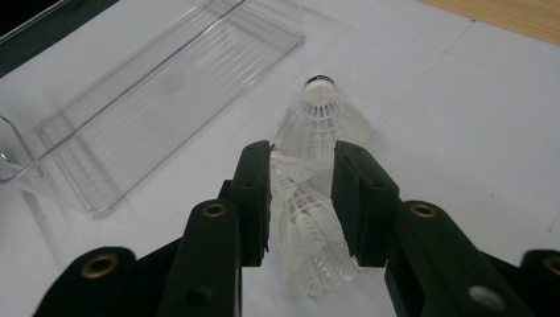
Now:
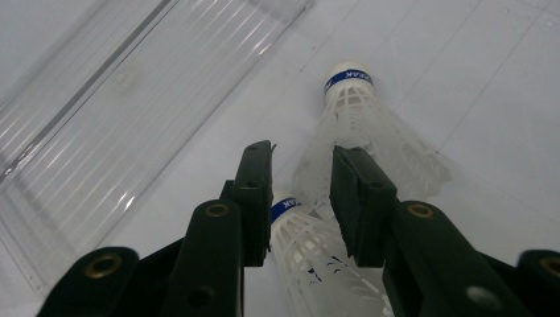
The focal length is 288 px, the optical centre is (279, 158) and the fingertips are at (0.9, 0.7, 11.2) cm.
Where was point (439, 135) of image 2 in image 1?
[378, 121]
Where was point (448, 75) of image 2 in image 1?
[386, 87]
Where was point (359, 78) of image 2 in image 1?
[325, 80]
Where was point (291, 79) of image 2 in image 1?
[284, 87]
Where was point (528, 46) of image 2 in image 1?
[436, 73]
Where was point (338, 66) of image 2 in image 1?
[313, 74]
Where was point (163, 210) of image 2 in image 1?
[188, 164]
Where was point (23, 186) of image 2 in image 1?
[82, 141]
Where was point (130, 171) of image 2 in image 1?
[166, 137]
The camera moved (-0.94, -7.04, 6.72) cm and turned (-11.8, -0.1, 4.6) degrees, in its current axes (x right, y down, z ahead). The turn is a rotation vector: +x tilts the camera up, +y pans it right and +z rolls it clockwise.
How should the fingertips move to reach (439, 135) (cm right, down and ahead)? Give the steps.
In image 1: (378, 121)
Lens distortion: small
Without the rotation = (378, 121) rotated by (11.8, 0.1, -4.6) degrees = (378, 50)
Parallax in y = 50 - 135 = -85 px
Pixels from centre = 50 - 158 = -108 px
Depth = (focal length × move down - pixels from centre × move ahead) / parallax = (288 × (-7.04) - (-108) × 6.72) / (-85) = (-2027.52 - (-725.76)) / (-85) = -1301.76 / (-85) = 15.3 cm
Right of the camera = (x - centre x) × depth / focal length = (439 - 279) × 15.3 / 288 = 8.5 cm
Down from the camera = (y - centre y) × depth / focal length = (135 - 158) × 15.3 / 288 = -1.2 cm
From the fingertips = (right, down, depth) - fingertips = (8.5, -1.2, 15.3) - (0.9, 0.7, 11.2) = (7.6, -1.9, 4.1) cm
Between the fingers? no
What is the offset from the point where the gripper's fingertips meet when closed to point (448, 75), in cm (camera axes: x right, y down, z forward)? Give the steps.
In image 1: (386, 87)
Lens distortion: small
Without the rotation = (386, 87) rotated by (11.8, 0.1, -4.6) degrees = (386, 10)
Parallax in y = 10 - 75 = -65 px
Pixels from centre = 10 - 158 = -148 px
Depth = (focal length × move down - pixels from centre × move ahead) / parallax = (288 × (-7.04) - (-148) × 6.72) / (-65) = (-2027.52 - (-994.56)) / (-65) = -1032.96 / (-65) = 15.9 cm
Right of the camera = (x - centre x) × depth / focal length = (448 - 279) × 15.9 / 288 = 9.3 cm
Down from the camera = (y - centre y) × depth / focal length = (75 - 158) × 15.9 / 288 = -4.6 cm
From the fingertips = (right, down, depth) - fingertips = (9.3, -4.6, 15.9) - (0.9, 0.7, 11.2) = (8.4, -5.3, 4.7) cm
Between the fingers? no
